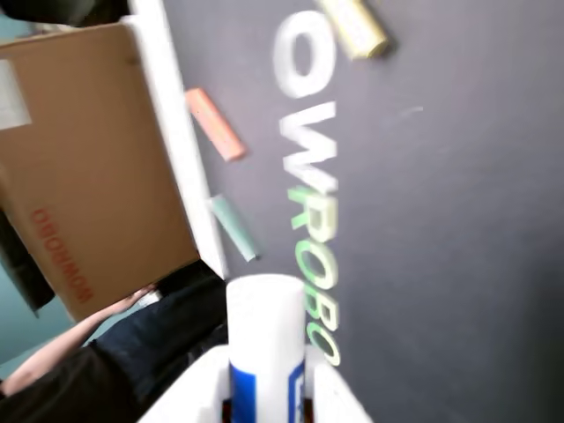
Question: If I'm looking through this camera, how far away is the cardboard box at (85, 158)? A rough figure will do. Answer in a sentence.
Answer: The cardboard box at (85, 158) sits about 17 inches away.

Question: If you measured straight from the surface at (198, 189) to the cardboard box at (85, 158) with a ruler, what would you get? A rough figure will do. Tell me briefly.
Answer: Around 8 inches, point to point.

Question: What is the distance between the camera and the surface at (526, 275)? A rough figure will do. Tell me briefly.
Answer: 4 inches.

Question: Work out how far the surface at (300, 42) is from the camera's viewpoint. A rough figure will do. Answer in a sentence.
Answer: That's 6 inches.

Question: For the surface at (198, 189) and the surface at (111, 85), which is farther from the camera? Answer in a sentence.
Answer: The surface at (111, 85) is farther.

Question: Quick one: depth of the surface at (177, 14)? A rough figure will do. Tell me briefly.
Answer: 10 inches or so.

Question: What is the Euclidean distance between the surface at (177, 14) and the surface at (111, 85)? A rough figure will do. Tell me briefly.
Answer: roughly 9 inches

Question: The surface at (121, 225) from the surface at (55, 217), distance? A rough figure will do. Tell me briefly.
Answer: 3 inches

